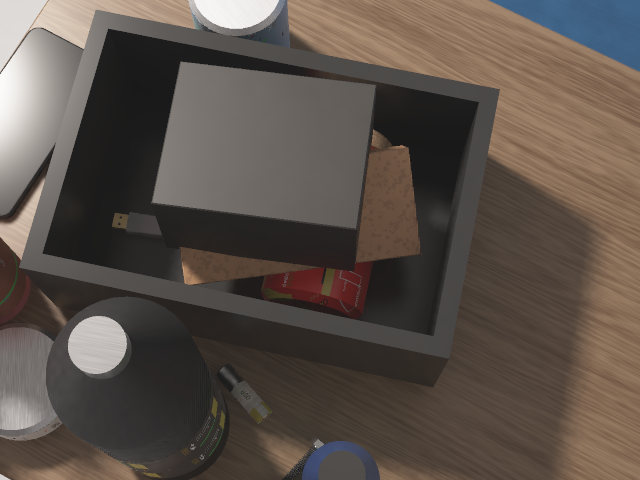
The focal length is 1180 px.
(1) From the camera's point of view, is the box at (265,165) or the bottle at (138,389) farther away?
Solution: the box
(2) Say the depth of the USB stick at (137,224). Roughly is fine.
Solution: 37 in
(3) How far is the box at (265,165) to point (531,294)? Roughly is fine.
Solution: 10 in
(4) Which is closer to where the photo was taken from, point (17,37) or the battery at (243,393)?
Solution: the battery at (243,393)
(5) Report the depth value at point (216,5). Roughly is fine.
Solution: 35 in
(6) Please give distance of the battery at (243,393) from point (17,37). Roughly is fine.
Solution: 48 in
